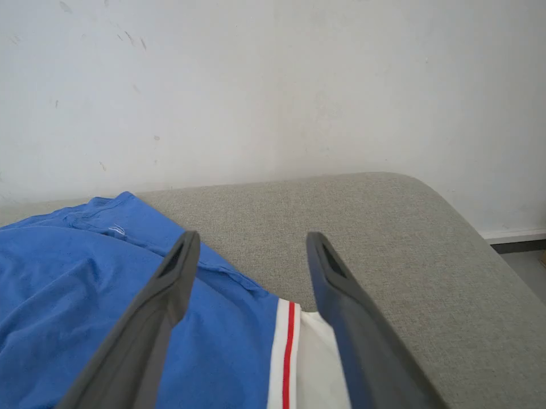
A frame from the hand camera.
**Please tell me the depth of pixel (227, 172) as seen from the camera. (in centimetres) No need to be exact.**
Roughly 56 cm.

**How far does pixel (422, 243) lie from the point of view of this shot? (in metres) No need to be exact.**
0.33 m, roughly.

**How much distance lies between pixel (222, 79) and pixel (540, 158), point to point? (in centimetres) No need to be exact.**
Approximately 65 cm.

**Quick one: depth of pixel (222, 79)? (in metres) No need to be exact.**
Pixel (222, 79) sits about 0.45 m away.

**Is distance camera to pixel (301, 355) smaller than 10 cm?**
No.

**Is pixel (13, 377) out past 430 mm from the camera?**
No.

